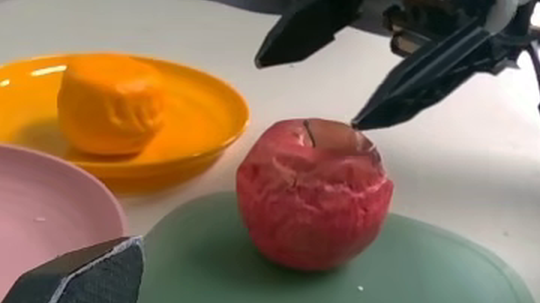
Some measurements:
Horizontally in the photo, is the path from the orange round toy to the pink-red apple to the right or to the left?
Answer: right
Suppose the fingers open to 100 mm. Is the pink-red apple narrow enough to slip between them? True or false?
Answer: true
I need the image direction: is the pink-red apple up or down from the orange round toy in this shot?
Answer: down
